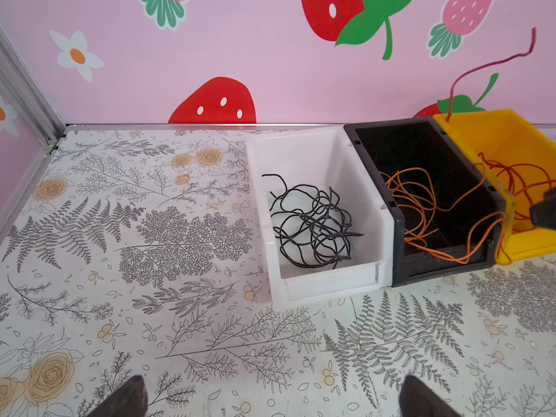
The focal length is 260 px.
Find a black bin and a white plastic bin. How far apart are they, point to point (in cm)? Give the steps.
Black bin: at (397, 144), depth ~ 34.1 cm
White plastic bin: at (315, 157), depth ~ 32.6 cm
Gap in the image plane ~ 11.3 cm
Depth gap = 34.1 - 32.6 = 1.5 cm
Distance = sqrt(gap in the image plane**2 + depth gap**2) = sqrt(11.3**2 + 1.5**2) = 11.4 cm
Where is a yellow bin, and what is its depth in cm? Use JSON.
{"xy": [497, 133], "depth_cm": 35.5}
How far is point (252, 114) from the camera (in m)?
0.463
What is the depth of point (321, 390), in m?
0.234
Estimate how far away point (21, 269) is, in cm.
28.8
